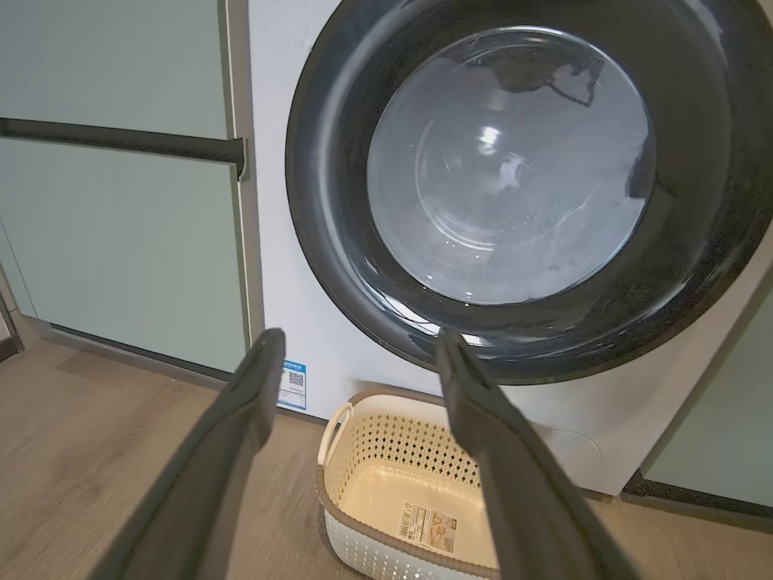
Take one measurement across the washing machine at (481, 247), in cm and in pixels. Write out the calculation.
Physical span ≈ 55.0 cm
Endpoints: (260, 247), (757, 247)
Span in the image = 757 - 260 = 497 px
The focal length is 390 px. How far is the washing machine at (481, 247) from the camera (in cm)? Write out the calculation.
Depth = focal length · physical span / span in the image = 390 · 55.0 / 497 = 43.2 cm
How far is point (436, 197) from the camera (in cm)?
47.8
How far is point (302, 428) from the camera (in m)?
0.734
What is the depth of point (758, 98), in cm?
29.8
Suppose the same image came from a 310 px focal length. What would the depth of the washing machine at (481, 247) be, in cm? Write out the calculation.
Depth = focal length · physical span / span in the image = 310 · 55.0 / 497 = 34.3 cm
